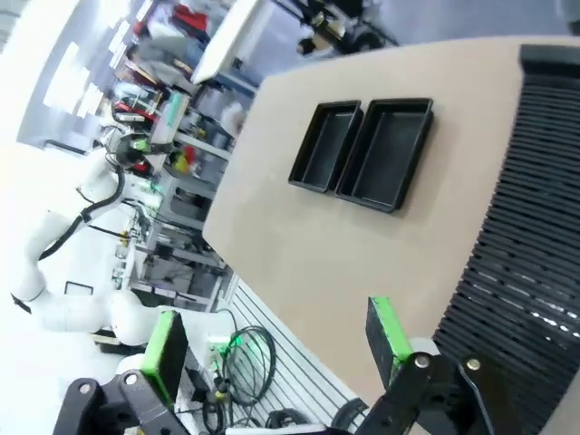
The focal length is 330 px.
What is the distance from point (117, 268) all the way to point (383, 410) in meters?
2.656

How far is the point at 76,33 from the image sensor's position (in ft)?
10.245

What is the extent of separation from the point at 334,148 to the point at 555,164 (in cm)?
42.7

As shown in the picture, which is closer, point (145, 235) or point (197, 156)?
point (145, 235)

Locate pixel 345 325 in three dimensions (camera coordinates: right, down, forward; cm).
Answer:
(8.5, 15.6, 49.4)

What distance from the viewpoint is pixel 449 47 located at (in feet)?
1.536

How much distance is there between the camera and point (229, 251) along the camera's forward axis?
888mm

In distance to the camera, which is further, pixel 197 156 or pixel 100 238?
pixel 197 156

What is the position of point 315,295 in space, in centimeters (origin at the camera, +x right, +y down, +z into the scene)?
(4.4, 12.3, 56.9)

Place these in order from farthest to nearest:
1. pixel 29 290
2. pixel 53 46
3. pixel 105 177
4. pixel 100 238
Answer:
pixel 53 46 → pixel 100 238 → pixel 105 177 → pixel 29 290

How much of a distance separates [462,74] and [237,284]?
911 mm

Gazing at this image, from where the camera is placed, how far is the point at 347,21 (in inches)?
84.52

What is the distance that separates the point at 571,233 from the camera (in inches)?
9.83

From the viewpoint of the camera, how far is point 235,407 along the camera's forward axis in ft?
2.912

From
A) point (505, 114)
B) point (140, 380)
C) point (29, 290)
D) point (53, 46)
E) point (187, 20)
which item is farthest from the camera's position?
point (187, 20)

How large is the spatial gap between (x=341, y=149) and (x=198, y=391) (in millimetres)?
949

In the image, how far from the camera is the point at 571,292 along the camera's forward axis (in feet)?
0.767

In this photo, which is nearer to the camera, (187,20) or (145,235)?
(145,235)

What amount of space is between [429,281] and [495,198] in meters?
0.137

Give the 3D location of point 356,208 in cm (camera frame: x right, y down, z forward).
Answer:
(11.1, -2.8, 55.1)

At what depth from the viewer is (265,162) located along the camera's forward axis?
2.830ft

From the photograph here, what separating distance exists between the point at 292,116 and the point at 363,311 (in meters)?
0.549

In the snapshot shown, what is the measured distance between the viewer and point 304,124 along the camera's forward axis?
0.764 metres
